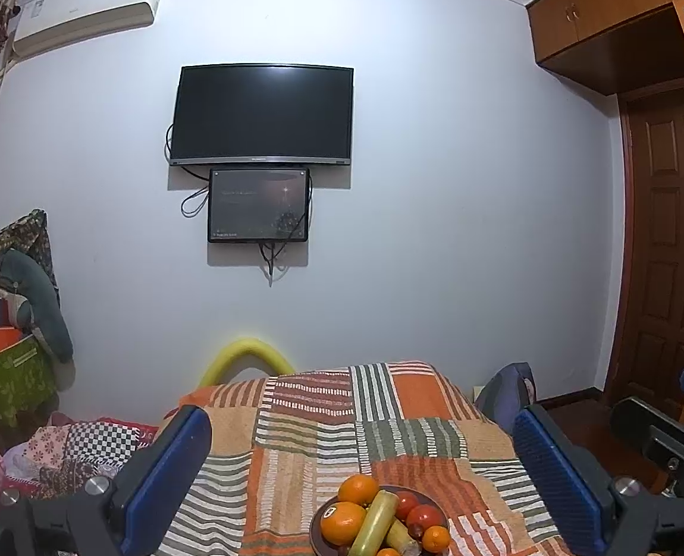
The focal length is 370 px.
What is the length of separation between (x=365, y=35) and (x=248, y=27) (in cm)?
53.4

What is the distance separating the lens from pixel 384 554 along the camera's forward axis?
347 millimetres

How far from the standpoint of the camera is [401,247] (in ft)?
5.159

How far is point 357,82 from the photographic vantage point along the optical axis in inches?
57.08

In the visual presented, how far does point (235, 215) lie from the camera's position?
53.13 inches

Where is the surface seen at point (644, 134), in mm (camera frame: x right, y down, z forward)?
(1771, -906, 1495)

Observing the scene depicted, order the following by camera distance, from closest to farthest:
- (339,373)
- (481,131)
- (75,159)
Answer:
(339,373) → (75,159) → (481,131)

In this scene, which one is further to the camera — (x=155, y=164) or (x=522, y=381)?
(x=522, y=381)

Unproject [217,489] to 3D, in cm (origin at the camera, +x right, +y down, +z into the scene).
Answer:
(-21.1, 34.1, 50.4)

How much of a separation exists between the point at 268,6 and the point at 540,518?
1.969 metres

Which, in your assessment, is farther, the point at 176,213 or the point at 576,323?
the point at 576,323

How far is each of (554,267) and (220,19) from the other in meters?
2.097

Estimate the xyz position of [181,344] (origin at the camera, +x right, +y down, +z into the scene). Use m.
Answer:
(-0.688, 0.274, 1.440)

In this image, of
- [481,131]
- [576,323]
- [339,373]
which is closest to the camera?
[339,373]

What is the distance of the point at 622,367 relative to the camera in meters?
1.727

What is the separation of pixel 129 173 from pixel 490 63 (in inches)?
70.69

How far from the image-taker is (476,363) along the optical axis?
1.717m

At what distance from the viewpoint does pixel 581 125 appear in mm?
1695

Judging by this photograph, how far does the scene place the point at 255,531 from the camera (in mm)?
417

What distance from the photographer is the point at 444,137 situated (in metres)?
1.551

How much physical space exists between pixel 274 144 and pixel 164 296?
760mm

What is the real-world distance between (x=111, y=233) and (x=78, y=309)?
0.378 metres

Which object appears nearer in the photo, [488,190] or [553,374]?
[488,190]
